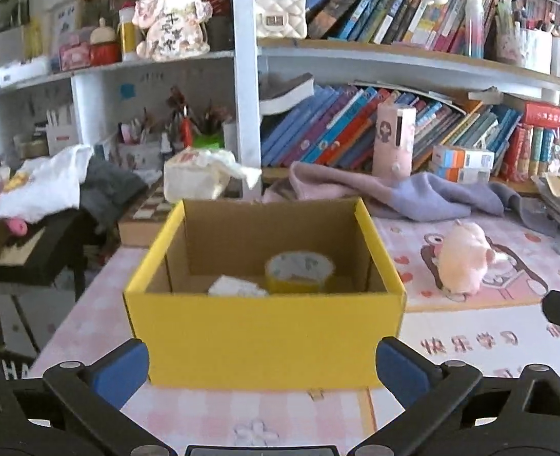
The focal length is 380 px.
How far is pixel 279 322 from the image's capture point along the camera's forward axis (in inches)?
12.10

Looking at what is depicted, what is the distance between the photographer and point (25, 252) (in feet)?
1.87

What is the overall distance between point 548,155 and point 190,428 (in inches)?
41.06

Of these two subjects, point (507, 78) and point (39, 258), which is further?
point (507, 78)

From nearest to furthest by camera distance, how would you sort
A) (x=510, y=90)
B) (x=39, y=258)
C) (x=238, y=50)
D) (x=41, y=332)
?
(x=39, y=258), (x=238, y=50), (x=510, y=90), (x=41, y=332)

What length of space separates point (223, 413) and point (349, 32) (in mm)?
745

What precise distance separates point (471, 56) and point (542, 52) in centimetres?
17.5

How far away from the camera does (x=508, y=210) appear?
2.469ft

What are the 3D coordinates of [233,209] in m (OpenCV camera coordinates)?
(-0.060, -0.024, 0.492)

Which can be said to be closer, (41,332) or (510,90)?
(510,90)

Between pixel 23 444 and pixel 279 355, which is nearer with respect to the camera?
pixel 23 444

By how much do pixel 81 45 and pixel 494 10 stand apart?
37.29 inches

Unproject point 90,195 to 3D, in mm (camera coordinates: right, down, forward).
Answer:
(-373, -67, 688)

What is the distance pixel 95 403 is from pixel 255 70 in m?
0.71

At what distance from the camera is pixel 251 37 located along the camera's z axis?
662 mm

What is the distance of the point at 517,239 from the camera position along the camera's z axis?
64.2 centimetres

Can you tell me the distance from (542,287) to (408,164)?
1.244 feet

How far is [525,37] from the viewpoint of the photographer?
621mm

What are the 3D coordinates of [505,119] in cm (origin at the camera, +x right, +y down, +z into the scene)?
(55.2, -27.1, 79.4)

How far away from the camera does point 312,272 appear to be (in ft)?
1.62

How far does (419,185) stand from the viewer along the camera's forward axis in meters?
0.70

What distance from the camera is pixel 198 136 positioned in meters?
0.90

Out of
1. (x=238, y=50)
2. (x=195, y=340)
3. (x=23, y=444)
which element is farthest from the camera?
(x=238, y=50)
